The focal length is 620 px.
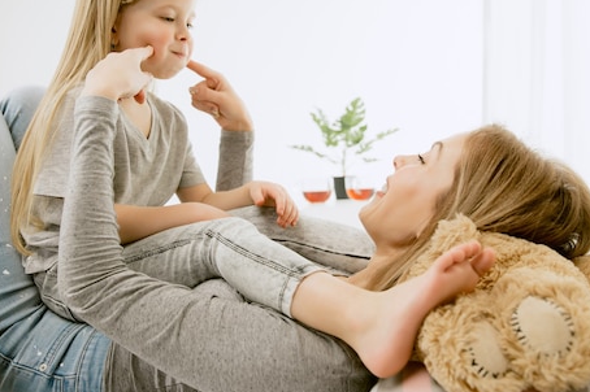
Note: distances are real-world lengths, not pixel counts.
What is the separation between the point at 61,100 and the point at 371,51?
2435 mm

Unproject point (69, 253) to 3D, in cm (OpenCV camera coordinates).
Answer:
(-35, 9, 96)

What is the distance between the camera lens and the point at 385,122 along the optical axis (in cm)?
344

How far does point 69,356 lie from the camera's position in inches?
44.1

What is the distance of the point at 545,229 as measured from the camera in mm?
948

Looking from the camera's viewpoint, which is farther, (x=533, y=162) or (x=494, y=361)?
(x=533, y=162)

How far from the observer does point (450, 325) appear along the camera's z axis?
709 millimetres

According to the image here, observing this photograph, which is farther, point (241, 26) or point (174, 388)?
point (241, 26)

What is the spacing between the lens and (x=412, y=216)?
1.05m

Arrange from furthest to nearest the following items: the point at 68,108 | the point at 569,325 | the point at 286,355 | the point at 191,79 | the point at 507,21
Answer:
the point at 191,79, the point at 507,21, the point at 68,108, the point at 286,355, the point at 569,325

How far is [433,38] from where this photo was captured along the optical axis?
3349mm

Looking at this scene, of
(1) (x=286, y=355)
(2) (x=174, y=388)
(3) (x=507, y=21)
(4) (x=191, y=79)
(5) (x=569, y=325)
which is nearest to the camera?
(5) (x=569, y=325)

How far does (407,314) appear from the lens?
0.75 m

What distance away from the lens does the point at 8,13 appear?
3.51 meters

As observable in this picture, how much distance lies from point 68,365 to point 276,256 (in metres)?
0.46

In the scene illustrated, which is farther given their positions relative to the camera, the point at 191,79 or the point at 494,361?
the point at 191,79

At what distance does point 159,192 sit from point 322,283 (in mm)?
800

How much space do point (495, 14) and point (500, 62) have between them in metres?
0.23

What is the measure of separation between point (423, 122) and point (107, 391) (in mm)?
2631

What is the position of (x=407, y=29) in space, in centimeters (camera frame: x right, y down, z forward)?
(62, -92, 340)

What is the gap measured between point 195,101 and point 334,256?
23.5 inches

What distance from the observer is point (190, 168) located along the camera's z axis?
5.57 feet

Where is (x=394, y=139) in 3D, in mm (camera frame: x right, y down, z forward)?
(552, -315, 3432)
